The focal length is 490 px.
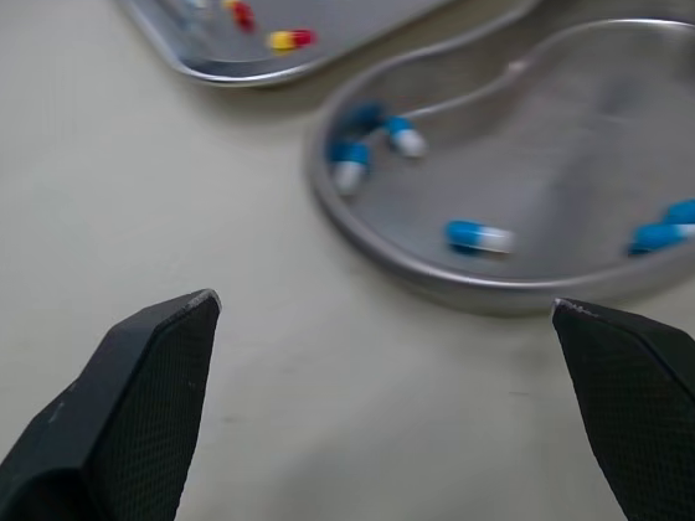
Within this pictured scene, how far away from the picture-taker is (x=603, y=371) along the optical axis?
0.08 metres

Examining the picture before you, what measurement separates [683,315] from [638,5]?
0.453 ft

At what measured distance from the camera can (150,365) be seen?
0.07m

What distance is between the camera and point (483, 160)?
0.567 ft

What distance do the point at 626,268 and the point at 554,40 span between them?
0.418ft

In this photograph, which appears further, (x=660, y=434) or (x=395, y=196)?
(x=395, y=196)

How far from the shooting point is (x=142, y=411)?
63 millimetres

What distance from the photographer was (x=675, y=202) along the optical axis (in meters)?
0.15

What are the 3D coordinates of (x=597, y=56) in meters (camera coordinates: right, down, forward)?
(0.099, -0.081, 0.191)

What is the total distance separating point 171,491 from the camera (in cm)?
7.2

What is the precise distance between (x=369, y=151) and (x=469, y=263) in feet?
0.19

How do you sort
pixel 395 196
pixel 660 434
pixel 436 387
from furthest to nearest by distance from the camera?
pixel 395 196 > pixel 436 387 > pixel 660 434

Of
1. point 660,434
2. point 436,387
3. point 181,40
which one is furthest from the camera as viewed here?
point 181,40

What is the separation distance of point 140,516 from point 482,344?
94 mm

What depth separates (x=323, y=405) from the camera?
0.407 ft

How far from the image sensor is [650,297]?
0.13 metres

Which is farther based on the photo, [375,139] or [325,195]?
[375,139]

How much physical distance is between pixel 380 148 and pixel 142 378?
133mm

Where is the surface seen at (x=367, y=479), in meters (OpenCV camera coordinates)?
(0.004, 0.050, 0.108)

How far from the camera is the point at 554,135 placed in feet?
0.57

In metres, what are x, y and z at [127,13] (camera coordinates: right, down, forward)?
(-0.129, -0.144, 0.284)

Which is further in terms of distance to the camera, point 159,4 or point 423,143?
point 159,4

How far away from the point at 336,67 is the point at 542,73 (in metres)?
0.08
